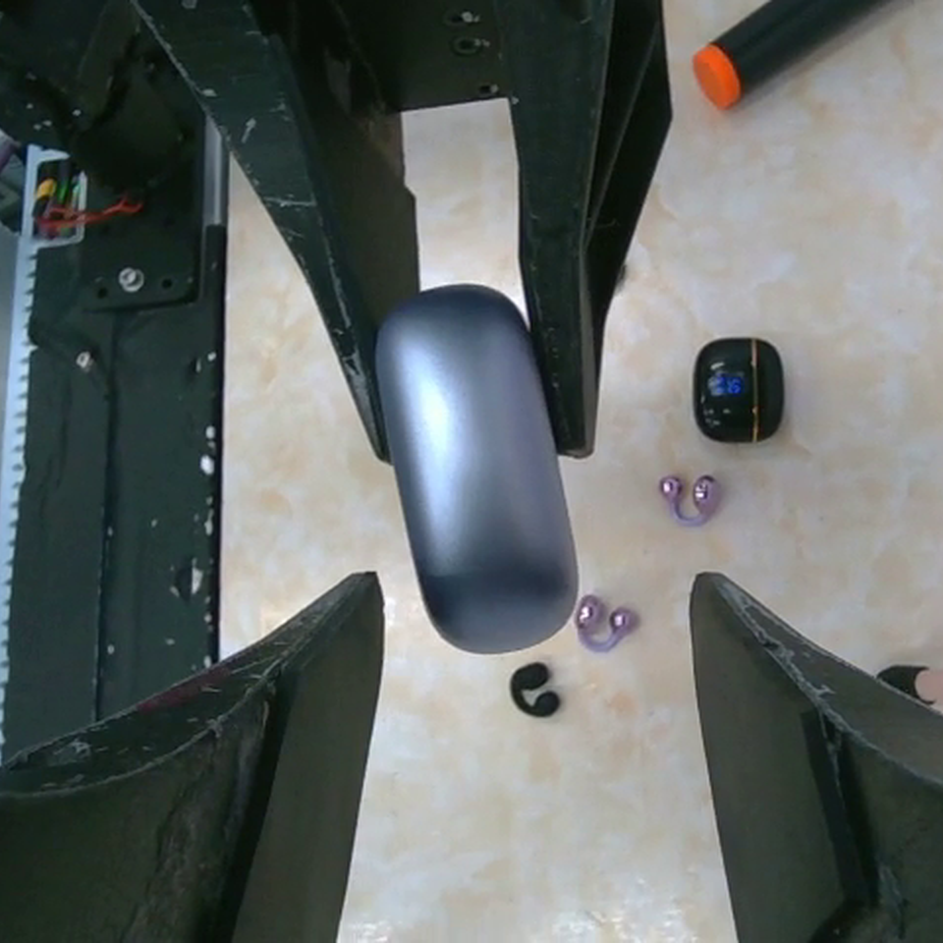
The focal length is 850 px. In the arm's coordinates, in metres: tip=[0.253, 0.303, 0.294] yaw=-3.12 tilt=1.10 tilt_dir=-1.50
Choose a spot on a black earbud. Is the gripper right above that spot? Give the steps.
Black earbud: pixel (527, 678)
Spot straight below the gripper: (537, 594)
Offset right in the image ≈ -0.036 m
Offset up in the image ≈ -0.014 m
Image right, in the arm's axes = (cos(yaw), sin(yaw)) = (cos(-3.12), sin(-3.12)) = (-1.000, -0.022)
Image up, in the arm's axes = (-sin(yaw), cos(yaw)) = (0.022, -1.000)
Move = offset right × image right + offset up × image up = -0.036 × (-1.000, -0.022) + (-0.014) × (0.022, -1.000) = (0.036, 0.015) m
Goal = tip + move = (0.253, 0.303) + (0.036, 0.015) = (0.289, 0.318) m
Distance to move = √(0.036² + 0.015²) = 0.039 m
Lined up (within 0.02 m)? 0.039 ≥ 0.02, so no
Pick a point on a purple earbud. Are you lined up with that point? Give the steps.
Purple earbud: pixel (708, 496)
Spot straight below the gripper: (537, 594)
Offset right in the image ≈ 0.055 m
Offset up in the image ≈ 0.074 m
Image right, in the arm's axes = (cos(yaw), sin(yaw)) = (cos(-3.12), sin(-3.12)) = (-1.000, -0.022)
Image up, in the arm's axes = (-sin(yaw), cos(yaw)) = (0.022, -1.000)
Move = offset right × image right + offset up × image up = 0.055 × (-1.000, -0.022) + 0.074 × (0.022, -1.000) = (-0.053, -0.075) m
Goal = tip + move = (0.253, 0.303) + (-0.053, -0.075) = (0.200, 0.228) m
Distance to move = √((-0.053)² + (-0.075)²) = 0.092 m
Lined up (within 0.02 m)? 0.092 ≥ 0.02, so no
